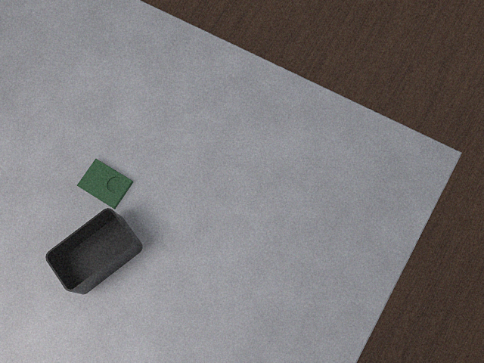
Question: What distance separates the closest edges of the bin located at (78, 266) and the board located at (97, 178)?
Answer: 1.0 cm

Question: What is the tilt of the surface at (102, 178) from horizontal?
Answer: 0°

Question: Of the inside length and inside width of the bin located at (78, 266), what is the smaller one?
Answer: 6.3 cm

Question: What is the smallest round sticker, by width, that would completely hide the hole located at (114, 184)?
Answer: 2.5 cm

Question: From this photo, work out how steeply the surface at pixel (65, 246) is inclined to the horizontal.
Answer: 90°

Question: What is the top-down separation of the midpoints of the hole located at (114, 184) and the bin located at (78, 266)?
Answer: 10.6 cm

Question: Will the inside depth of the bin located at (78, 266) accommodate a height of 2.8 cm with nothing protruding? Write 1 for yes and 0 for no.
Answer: 1

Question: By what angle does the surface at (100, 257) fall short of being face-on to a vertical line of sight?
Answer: 0°

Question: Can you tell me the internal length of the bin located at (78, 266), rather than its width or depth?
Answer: 11.0 cm

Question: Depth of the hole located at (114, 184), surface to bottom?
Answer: 0.4 cm

